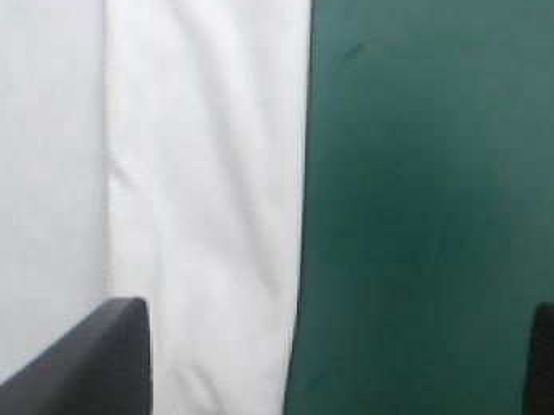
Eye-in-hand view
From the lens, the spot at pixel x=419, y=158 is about 249 millimeters away.
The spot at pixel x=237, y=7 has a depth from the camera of 244 millimeters.
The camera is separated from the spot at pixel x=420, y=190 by 250 millimeters.
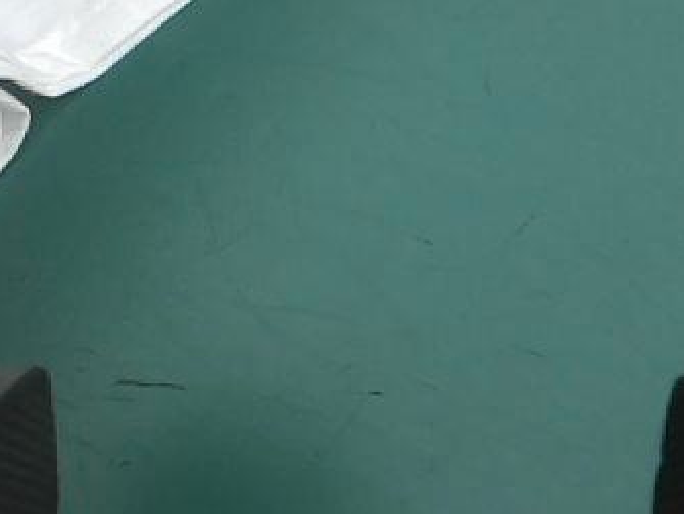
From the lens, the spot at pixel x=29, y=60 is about 347 millimeters away.
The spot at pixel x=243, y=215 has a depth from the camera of 349 millimeters.
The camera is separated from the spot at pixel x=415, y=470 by 342 millimeters.
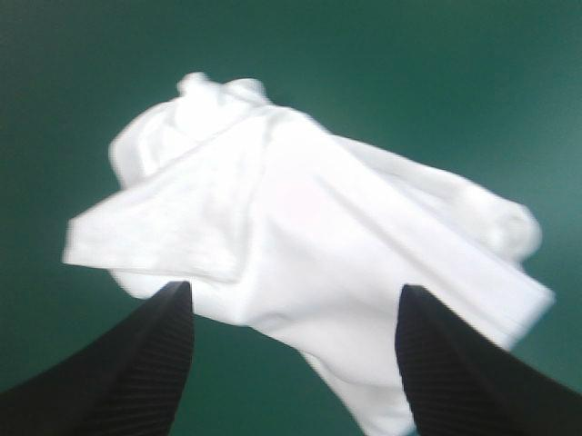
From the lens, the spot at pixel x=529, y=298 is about 216 millimeters away.
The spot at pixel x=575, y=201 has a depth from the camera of 210 millimeters.
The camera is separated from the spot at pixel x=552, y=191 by 215 millimeters.
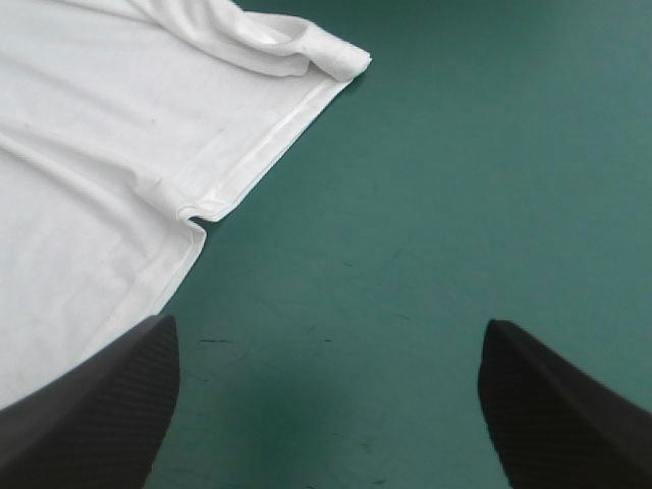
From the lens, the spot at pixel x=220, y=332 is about 341 millimeters away.
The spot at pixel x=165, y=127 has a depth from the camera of 384 millimeters.
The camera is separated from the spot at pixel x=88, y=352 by 329 millimeters.
